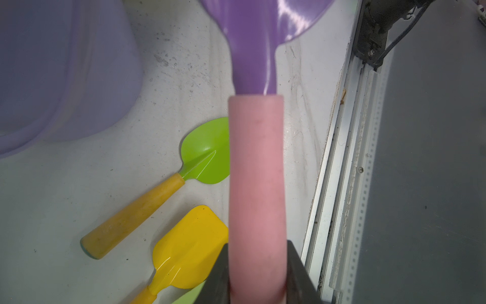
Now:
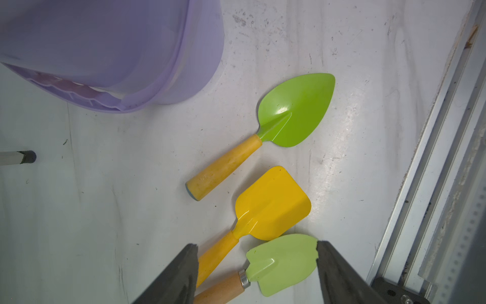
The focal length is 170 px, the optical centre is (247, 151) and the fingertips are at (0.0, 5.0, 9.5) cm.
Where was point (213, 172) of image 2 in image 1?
[122, 221]
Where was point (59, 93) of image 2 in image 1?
out of view
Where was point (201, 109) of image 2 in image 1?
[113, 146]
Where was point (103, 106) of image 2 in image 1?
out of view
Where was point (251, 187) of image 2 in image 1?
[172, 230]
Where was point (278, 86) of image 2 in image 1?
[202, 125]
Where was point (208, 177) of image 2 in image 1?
[114, 228]
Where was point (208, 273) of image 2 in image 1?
out of view
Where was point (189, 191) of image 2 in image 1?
[85, 249]
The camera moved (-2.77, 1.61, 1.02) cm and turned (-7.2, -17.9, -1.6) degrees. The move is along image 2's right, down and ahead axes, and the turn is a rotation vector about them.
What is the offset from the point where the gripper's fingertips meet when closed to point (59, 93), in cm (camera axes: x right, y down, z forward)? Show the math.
In image 1: out of view, so can't triangulate
Estimated depth ≈ 14.6 cm
Right of the camera ≈ -16.2 cm
Down from the camera ≈ -4.7 cm
From the fingertips = (right, down, depth) - fingertips = (-16.2, -4.7, 14.6) - (0.0, 5.0, 9.5) = (-16.2, -9.7, 5.1) cm
Would closing now pinch that exact spot? no
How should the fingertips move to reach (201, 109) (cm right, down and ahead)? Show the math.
In image 1: (113, 146)
Lens distortion: small
With the camera's turn undone = (113, 146) rotated by (7.2, 17.9, 1.6) degrees = (183, 124)
Disparity in x = 183 - 201 = -18 px
Pixels from centre = 183 - 247 = -64 px
Depth = (focal length * move right - pixels from centre * move ahead) / disparity = (170 * (-2.77) - (-64) * 1.02) / (-18) = (-470.9 - (-65.28)) / (-18) = -405.62 / (-18) = 22.5 cm
Right of the camera ≈ -6.1 cm
Down from the camera ≈ -5.3 cm
From the fingertips = (right, down, depth) - fingertips = (-6.1, -5.3, 22.5) - (0.0, 5.0, 9.5) = (-6.1, -10.3, 13.0) cm
Would closing now pinch that exact spot? no
